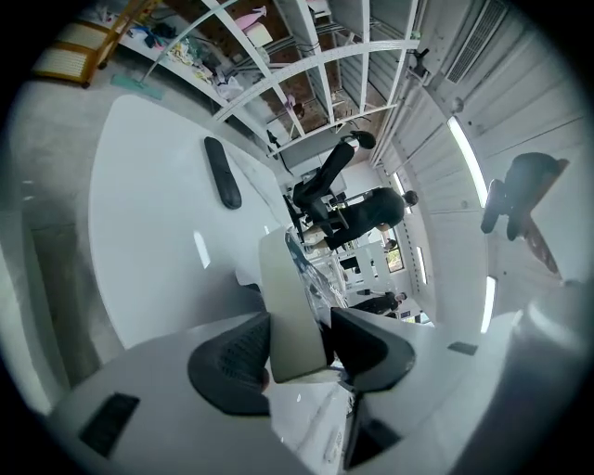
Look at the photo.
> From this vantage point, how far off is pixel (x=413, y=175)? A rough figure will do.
It's 2.7 m away.
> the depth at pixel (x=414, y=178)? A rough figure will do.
Around 2.7 m.
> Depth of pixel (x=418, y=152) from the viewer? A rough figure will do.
Depth: 2.2 m.
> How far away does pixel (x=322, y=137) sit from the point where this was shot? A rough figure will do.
About 2.2 m.
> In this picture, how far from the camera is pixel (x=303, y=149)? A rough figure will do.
Close to 2.4 m.
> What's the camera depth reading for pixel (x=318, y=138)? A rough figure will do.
Looks like 2.2 m.
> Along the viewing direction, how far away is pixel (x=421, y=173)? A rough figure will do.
Close to 2.4 m.
